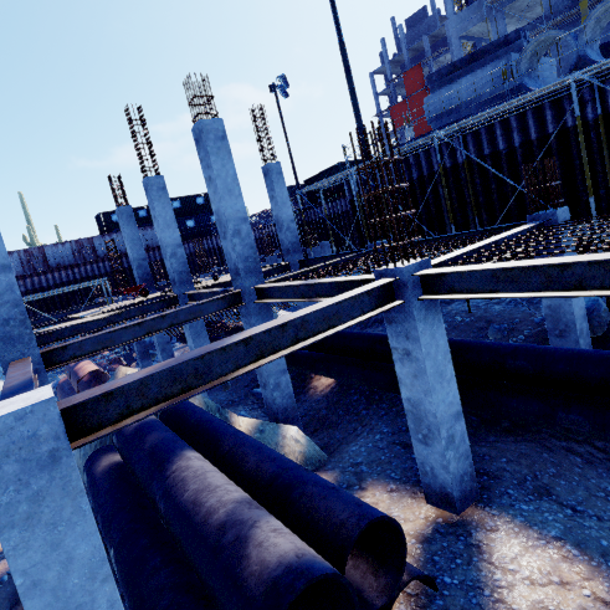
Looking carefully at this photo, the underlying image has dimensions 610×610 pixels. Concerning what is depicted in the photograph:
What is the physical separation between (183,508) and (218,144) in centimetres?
769

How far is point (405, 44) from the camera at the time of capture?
213 ft

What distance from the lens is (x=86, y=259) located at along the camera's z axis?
118ft

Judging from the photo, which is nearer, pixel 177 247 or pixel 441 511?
pixel 441 511

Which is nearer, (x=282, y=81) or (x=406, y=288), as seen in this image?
(x=406, y=288)

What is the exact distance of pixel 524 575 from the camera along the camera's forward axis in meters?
5.04

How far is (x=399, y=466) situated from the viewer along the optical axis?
808cm

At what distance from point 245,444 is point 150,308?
833 cm

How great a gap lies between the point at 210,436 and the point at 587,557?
18.7 feet

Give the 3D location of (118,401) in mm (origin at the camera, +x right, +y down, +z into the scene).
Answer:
(-1754, 898, 3728)

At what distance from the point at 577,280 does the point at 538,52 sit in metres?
12.4

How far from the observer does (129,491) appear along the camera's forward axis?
6.95 m

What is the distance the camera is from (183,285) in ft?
45.5

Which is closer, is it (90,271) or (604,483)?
(604,483)

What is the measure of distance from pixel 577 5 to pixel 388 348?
3453 cm

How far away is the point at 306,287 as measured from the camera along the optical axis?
8137 mm

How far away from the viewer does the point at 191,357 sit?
13.2ft

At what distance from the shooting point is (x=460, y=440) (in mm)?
6365

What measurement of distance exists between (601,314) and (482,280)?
22.3 ft

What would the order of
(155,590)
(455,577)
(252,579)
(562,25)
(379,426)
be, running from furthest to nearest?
(562,25)
(379,426)
(455,577)
(155,590)
(252,579)

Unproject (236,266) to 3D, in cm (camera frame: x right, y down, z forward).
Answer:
(-171, -97, 972)

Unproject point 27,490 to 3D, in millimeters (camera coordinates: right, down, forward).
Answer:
(-2154, 1425, 3100)

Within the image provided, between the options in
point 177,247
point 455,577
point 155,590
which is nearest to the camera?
point 155,590
